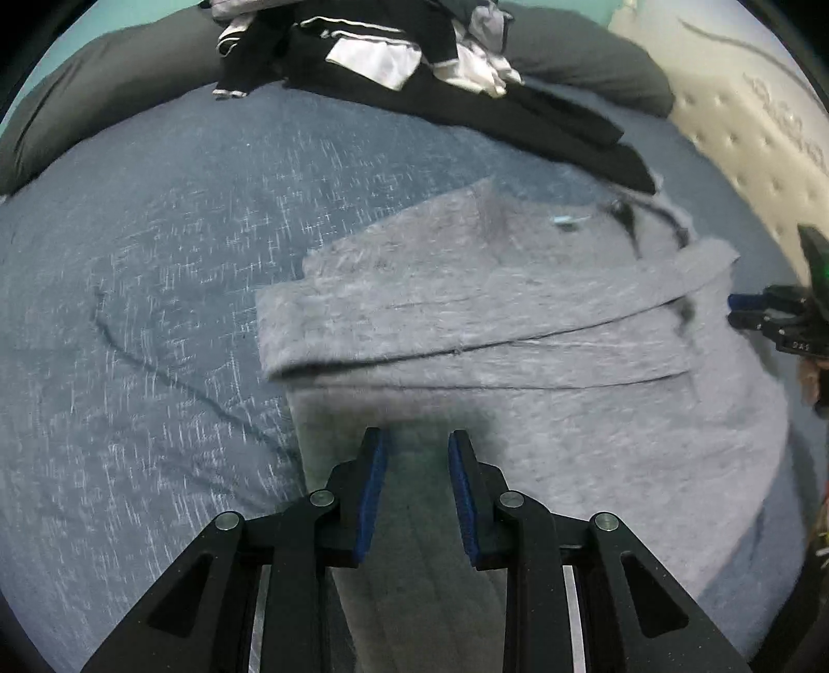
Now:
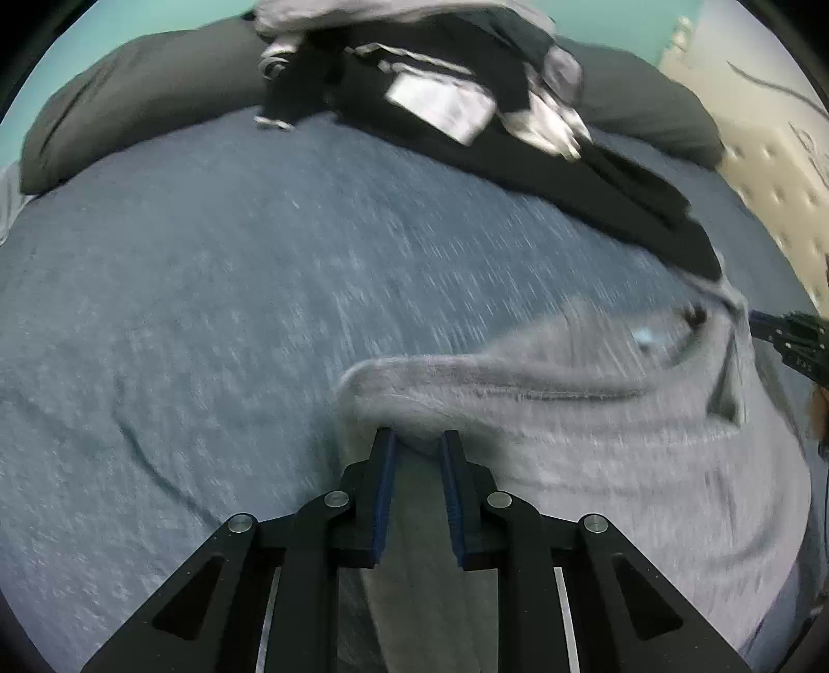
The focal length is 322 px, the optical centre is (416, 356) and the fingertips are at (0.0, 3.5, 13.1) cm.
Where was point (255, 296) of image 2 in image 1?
[214, 208]
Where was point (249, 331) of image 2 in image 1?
[208, 230]
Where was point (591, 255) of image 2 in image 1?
[513, 166]
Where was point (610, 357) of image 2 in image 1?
[525, 229]
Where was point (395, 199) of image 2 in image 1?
[332, 133]
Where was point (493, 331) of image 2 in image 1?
[407, 207]
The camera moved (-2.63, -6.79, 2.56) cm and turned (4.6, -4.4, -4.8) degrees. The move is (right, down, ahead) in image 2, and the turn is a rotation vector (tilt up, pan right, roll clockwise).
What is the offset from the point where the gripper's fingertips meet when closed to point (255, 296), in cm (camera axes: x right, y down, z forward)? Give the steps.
Same point in image 1: (214, 208)
Lens distortion: too large to triangulate
Depth ≈ 17.7 cm
Right of the camera ≈ -9.9 cm
Down from the camera ≈ -3.7 cm
From the fingertips = (right, down, depth) - fingertips = (-9.9, -3.7, 17.7) - (0.0, 3.5, 13.1) = (-9.9, -7.2, 4.6) cm
Between the fingers? no
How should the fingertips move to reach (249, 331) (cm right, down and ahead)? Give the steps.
Same point in image 1: (208, 230)
Lens distortion: too large to triangulate
Depth ≈ 16.5 cm
Right of the camera ≈ -9.4 cm
Down from the camera ≈ -1.4 cm
From the fingertips = (right, down, depth) - fingertips = (-9.4, -1.4, 16.5) - (0.0, 3.5, 13.1) = (-9.4, -4.9, 3.4) cm
Between the fingers? no
